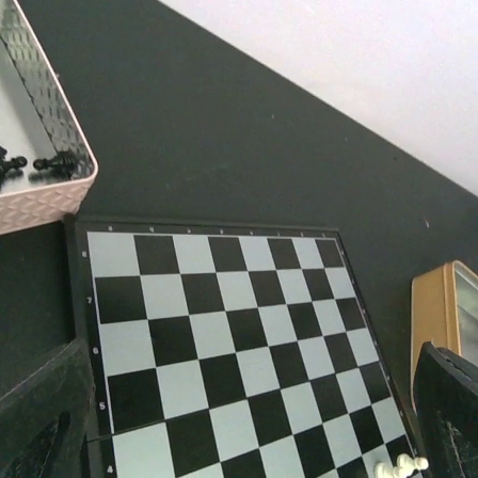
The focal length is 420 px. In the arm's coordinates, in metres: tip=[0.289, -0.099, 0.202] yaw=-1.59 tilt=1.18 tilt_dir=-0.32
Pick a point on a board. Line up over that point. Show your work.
Board: pixel (237, 365)
Going straight down, the gripper lands at: (56, 455)
Error right in the picture ≈ 0.108 m
Error up in the picture ≈ 0.067 m
Picture right, in the arm's axes = (cos(yaw), sin(yaw)) = (cos(-1.59), sin(-1.59)) = (-0.019, -1.000)
Picture up, in the arm's axes = (-sin(yaw), cos(yaw)) = (1.000, -0.019)
Move = error right × picture right + error up × picture up = 0.108 × (-0.019, -1.000) + 0.067 × (1.000, -0.019) = (0.065, -0.109) m
New position = tip + move = (0.289, -0.099) + (0.065, -0.109) = (0.354, -0.208) m
Distance to move = √(0.065² + (-0.109)²) = 0.127 m
Lined up already (within 0.02 m)? 0.127 ≥ 0.02, so no
